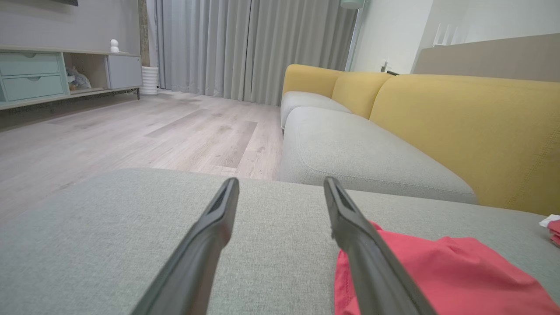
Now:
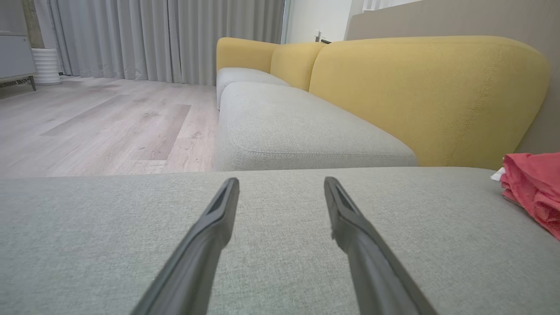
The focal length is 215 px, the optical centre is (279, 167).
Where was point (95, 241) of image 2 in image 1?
[236, 213]
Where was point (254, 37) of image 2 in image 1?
[320, 64]
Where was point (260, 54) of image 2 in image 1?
[325, 80]
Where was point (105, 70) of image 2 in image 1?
[191, 87]
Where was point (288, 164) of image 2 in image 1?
[348, 185]
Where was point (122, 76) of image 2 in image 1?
[203, 92]
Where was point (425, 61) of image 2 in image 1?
[493, 103]
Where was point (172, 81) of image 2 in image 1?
[242, 100]
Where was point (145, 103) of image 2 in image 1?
[220, 117]
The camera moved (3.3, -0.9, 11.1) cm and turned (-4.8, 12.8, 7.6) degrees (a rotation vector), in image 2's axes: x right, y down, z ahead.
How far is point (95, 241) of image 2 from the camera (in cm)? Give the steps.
In image 1: (236, 213)
Lens distortion: too large to triangulate
Depth ≈ 16.6 cm
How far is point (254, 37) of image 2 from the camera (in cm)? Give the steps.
In image 1: (320, 64)
Lens distortion: small
Corrected for the turn = (320, 64) rotated by (4.8, -12.8, -7.6) degrees = (257, 41)
Parallax in y = 41 − 37 = 4 px, too small to triangulate
Depth ≈ 312.7 cm
